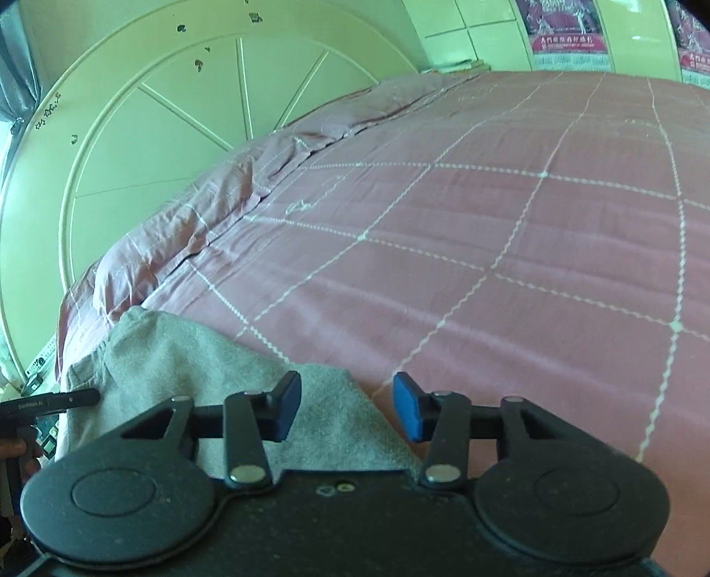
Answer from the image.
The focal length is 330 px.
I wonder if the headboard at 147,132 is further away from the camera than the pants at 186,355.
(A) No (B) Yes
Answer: B
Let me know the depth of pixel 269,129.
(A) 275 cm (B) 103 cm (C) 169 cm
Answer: B
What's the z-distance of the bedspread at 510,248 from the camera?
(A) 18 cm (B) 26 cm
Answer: B
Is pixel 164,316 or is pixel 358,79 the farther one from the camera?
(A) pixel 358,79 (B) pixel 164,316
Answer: A
